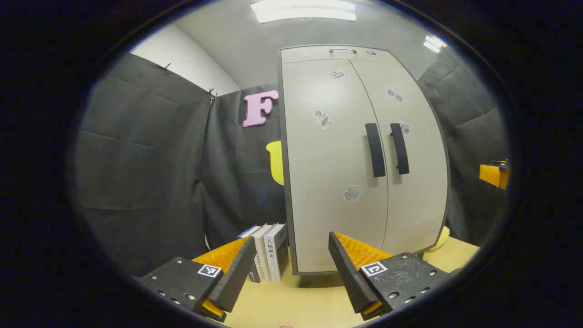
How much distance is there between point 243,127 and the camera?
0.924m

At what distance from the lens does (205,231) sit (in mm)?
836

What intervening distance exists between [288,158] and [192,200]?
785 millimetres

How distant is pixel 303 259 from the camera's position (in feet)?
1.133

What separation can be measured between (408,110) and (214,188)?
1.089m

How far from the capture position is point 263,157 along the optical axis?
35.68 inches

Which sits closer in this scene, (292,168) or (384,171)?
(384,171)

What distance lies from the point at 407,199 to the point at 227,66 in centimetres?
234.0

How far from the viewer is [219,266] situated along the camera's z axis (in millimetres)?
73

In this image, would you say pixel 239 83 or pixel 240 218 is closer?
pixel 240 218

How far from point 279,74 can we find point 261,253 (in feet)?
2.355

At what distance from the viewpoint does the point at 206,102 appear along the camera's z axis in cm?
91.8

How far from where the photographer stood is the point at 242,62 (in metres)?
1.406

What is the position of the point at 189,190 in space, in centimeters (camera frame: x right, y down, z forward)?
(-64.4, 16.8, 75.1)

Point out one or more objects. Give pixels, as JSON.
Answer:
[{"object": "counter", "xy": [300, 300]}]

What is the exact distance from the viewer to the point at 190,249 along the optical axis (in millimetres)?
614

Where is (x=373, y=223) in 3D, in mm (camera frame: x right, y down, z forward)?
(209, 164, 301)
